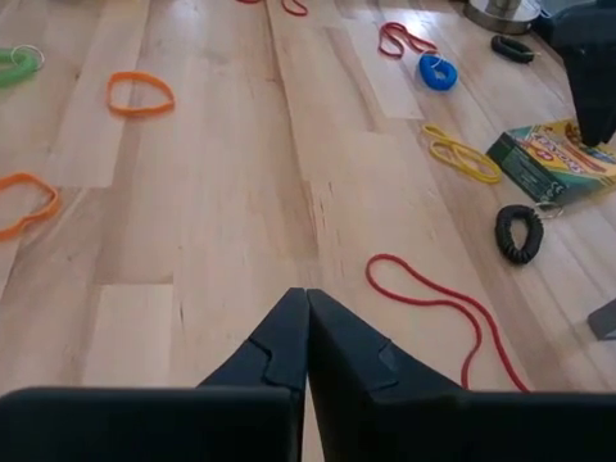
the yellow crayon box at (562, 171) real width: 91 millimetres
